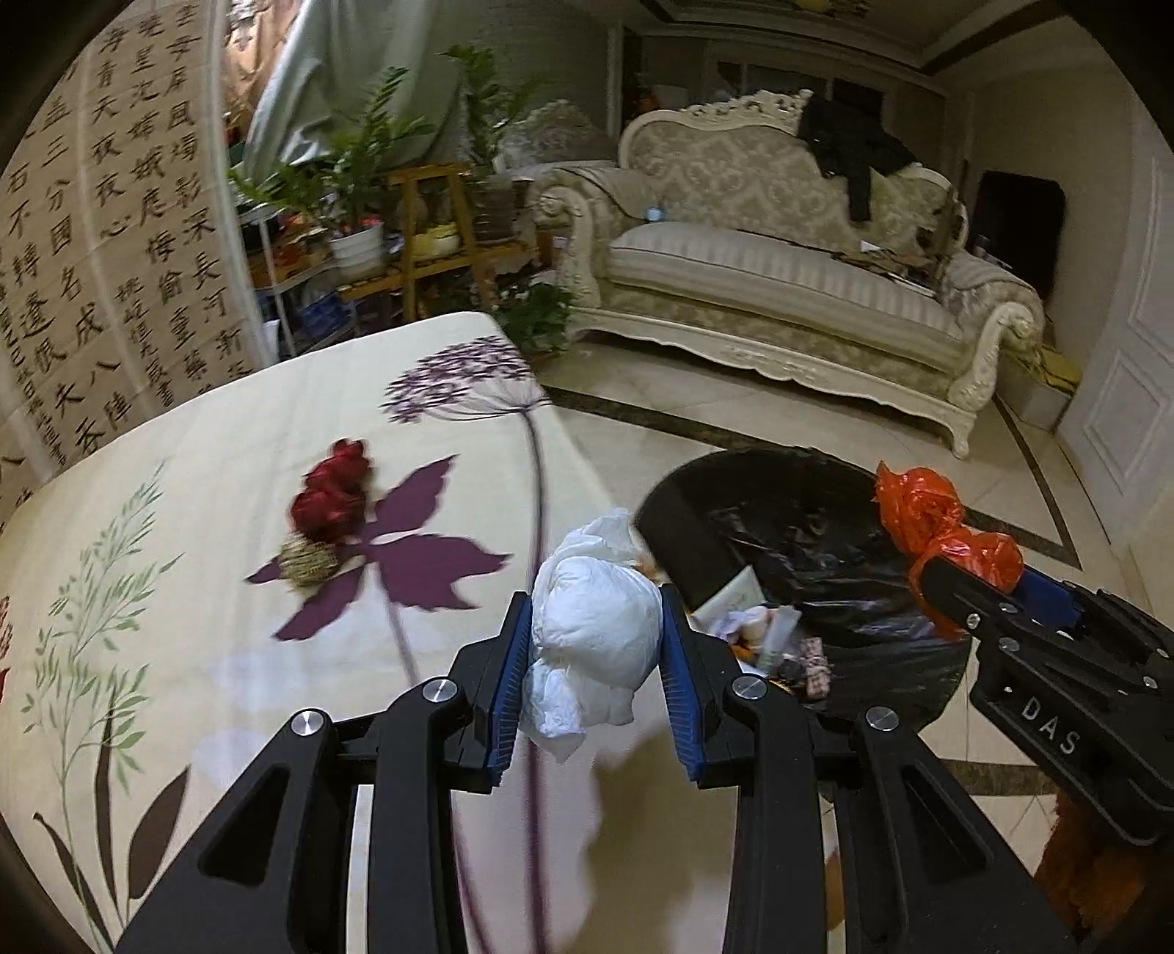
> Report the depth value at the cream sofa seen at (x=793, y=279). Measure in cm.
119.6 cm.
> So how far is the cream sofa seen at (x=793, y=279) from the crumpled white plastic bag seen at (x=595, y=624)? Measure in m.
1.449 m.
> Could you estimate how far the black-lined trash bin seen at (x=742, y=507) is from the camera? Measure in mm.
399 mm.
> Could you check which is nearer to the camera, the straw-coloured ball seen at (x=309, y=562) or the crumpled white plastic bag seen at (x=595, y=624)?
The crumpled white plastic bag.
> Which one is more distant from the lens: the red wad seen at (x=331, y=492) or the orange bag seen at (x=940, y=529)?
The red wad.
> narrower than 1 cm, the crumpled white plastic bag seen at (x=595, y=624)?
No.
